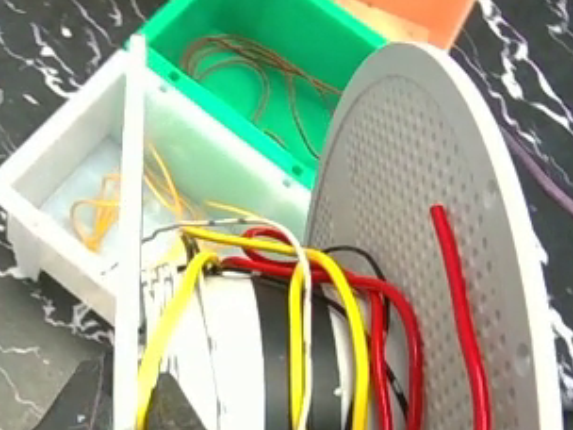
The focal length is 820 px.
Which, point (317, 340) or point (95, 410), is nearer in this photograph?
point (95, 410)

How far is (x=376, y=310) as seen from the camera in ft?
0.609

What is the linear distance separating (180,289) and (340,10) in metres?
0.382

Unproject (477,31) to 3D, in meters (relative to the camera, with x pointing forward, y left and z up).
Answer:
(0.672, -0.142, 0.139)

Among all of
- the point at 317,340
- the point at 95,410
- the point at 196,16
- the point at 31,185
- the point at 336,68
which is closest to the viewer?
the point at 95,410

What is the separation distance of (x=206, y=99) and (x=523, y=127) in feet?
0.908

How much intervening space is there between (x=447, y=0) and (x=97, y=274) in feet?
1.126

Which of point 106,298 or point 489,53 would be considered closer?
point 106,298

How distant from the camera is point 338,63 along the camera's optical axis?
0.561m

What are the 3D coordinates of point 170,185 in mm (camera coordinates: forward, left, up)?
(523, 75, 19)

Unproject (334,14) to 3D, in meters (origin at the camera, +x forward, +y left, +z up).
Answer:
(0.534, -0.027, 0.124)

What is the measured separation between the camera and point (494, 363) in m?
0.141

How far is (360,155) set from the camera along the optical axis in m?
0.213

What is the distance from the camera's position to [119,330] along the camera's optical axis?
12.1cm

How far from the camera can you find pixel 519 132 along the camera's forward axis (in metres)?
0.643

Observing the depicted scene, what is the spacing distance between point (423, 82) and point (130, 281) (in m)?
0.082

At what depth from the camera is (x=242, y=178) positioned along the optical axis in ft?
1.581

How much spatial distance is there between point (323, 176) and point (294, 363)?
0.076 metres

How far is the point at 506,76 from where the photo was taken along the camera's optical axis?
66.1 centimetres

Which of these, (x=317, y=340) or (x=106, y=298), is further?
(x=106, y=298)

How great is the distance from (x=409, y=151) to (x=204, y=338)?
61 millimetres

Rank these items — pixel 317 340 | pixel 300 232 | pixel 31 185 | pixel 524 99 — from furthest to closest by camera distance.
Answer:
pixel 524 99 → pixel 300 232 → pixel 31 185 → pixel 317 340

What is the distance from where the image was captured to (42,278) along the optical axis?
1.576ft
